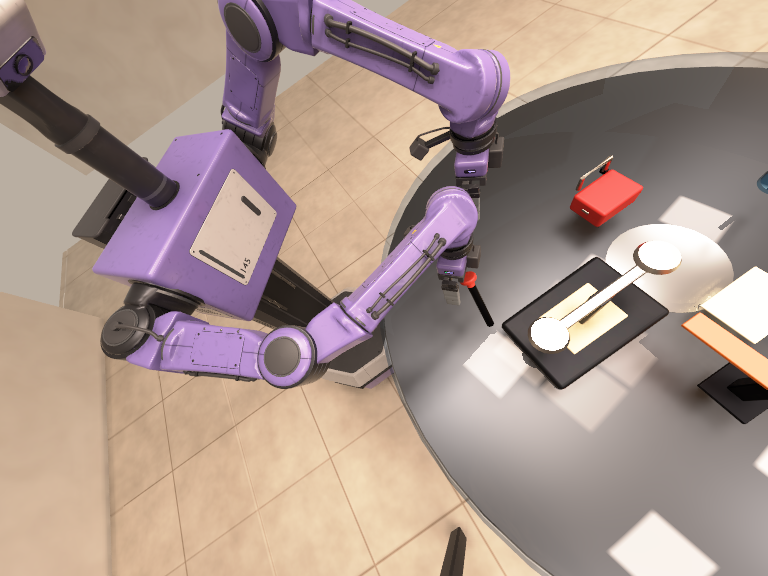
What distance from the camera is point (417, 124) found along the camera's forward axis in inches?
86.84

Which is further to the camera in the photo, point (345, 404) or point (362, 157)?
point (362, 157)

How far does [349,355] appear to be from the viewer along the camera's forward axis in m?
1.346

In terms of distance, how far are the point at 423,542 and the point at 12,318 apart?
9.118ft

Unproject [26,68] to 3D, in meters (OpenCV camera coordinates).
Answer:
(-0.411, -0.252, 0.329)

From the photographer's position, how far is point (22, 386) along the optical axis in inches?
66.09

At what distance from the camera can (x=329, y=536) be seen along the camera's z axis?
129.5 centimetres

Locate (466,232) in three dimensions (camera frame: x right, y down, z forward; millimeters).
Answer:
(129, -86, 446)

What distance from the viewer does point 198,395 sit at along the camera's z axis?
1.808m

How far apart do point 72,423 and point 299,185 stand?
7.087 feet

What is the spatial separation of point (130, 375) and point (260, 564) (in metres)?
1.578

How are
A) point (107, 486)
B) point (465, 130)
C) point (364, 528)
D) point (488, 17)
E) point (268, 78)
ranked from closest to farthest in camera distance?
point (465, 130)
point (268, 78)
point (364, 528)
point (107, 486)
point (488, 17)

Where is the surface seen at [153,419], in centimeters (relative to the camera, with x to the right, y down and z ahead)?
(-148.1, 84.5, 183.7)

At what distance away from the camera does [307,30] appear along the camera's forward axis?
15.07 inches

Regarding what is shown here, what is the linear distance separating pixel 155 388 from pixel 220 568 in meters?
1.155

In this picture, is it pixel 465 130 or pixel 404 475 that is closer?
pixel 465 130

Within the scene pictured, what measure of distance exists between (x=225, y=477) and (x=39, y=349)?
1557 millimetres

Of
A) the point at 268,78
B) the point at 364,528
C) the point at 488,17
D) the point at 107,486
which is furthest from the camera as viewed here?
the point at 488,17

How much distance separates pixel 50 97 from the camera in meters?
0.374

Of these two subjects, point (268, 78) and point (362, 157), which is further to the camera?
point (362, 157)

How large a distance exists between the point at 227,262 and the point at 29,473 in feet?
6.704

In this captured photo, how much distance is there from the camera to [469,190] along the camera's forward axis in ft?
1.562

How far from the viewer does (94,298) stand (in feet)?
8.351
